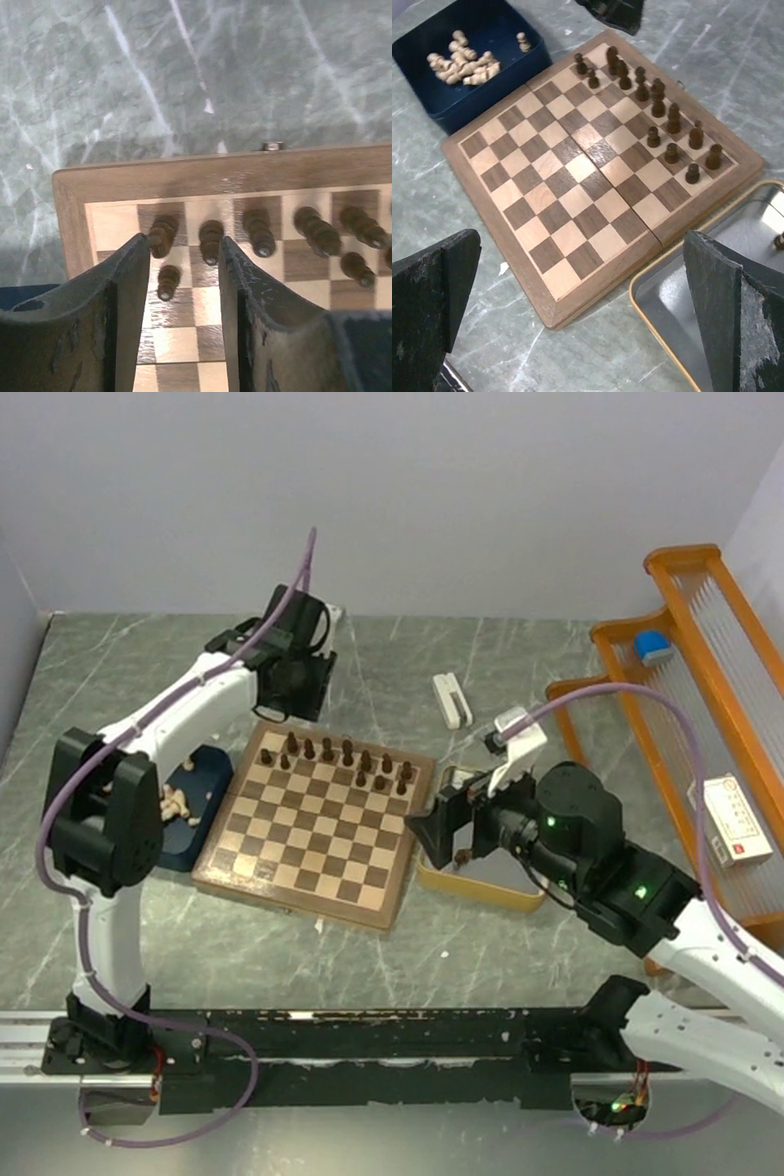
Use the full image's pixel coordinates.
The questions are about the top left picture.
Q: i need the depth for the upright pawn at (167, 282)
Use m. A rough figure will do. Tell me briefly.
A: That's 0.22 m.
